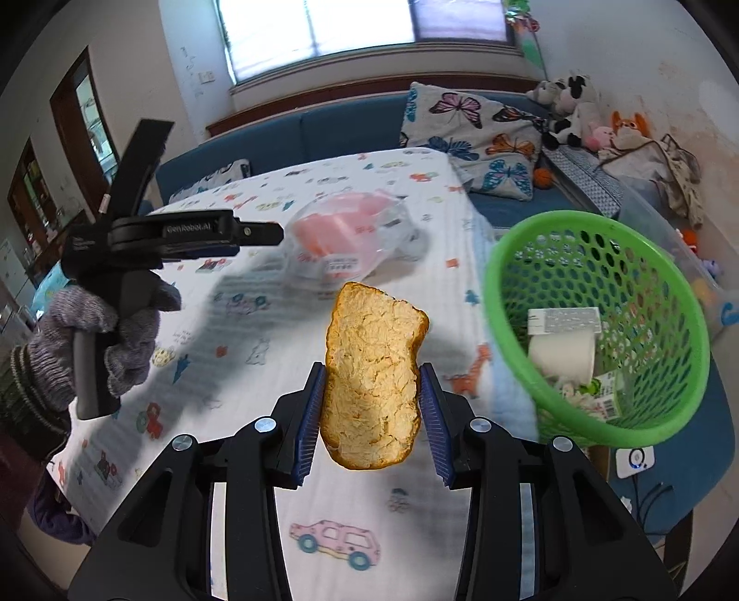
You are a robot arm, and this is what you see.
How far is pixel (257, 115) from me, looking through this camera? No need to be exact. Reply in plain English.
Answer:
The range from the camera to pixel (257, 115) is 1.33 m.
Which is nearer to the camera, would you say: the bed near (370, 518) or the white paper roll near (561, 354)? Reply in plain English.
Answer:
Of the bed near (370, 518) and the white paper roll near (561, 354), the shallower in depth is the bed.
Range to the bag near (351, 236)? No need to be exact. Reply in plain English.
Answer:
In camera coordinates, the bag near (351, 236) has a depth of 0.26 m.
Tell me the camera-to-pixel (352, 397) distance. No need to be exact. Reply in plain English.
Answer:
In this image, the depth of pixel (352, 397) is roughly 0.11 m.
